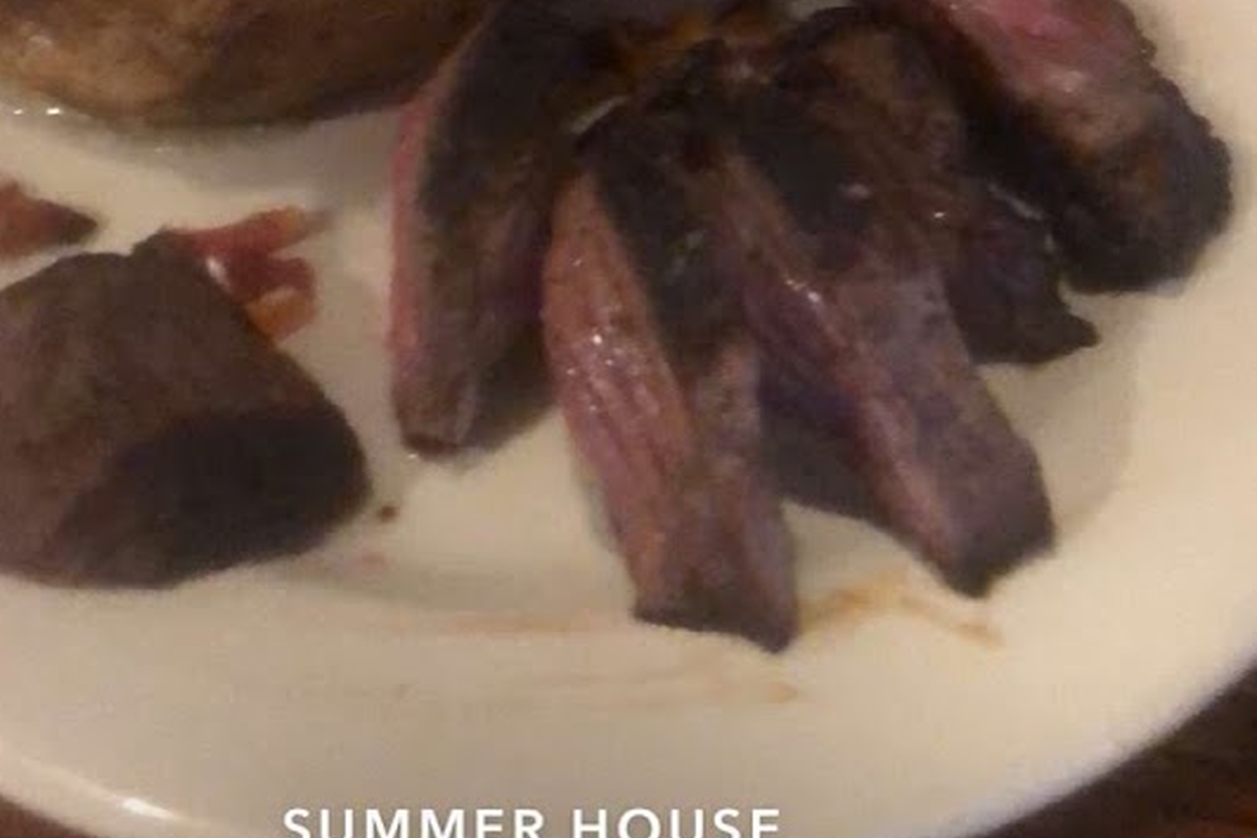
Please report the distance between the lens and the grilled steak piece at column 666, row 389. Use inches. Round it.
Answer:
16 in
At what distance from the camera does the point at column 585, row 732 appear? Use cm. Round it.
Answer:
39 cm
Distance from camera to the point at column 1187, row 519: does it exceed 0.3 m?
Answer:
Yes
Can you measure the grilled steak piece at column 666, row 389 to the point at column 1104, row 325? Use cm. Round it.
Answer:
6 cm
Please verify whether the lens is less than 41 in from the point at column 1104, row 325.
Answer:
Yes
